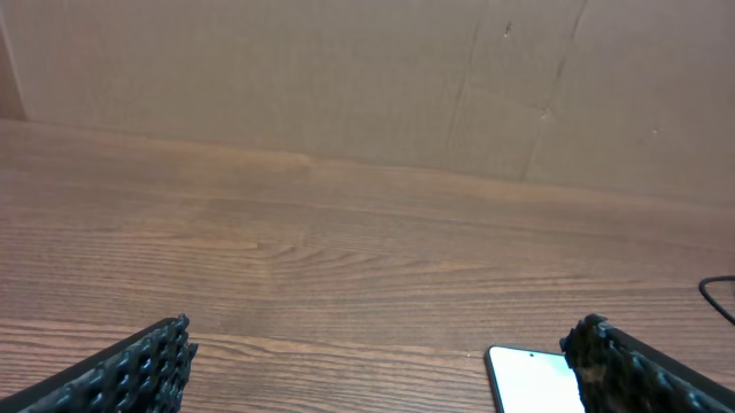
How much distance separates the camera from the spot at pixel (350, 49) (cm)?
approx. 54.4 cm

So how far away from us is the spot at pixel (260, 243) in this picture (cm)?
approx. 39.8 cm

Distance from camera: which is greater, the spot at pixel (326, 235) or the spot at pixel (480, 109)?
the spot at pixel (480, 109)

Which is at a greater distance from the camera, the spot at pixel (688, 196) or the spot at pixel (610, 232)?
the spot at pixel (688, 196)

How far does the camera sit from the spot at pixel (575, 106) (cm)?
approx. 59.4 cm

